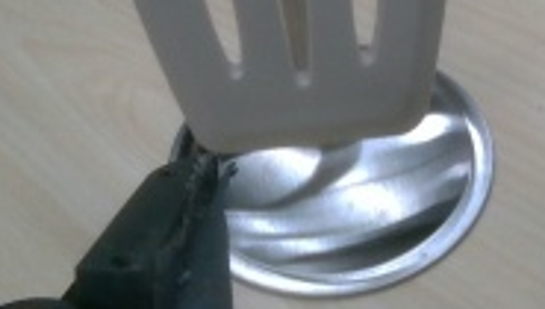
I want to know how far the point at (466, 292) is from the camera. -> 0.242 m
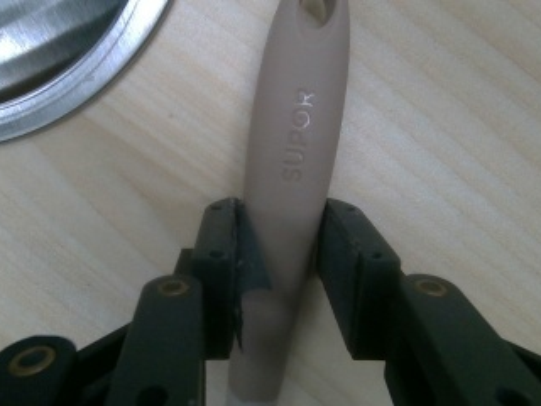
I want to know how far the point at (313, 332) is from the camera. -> 0.117 m
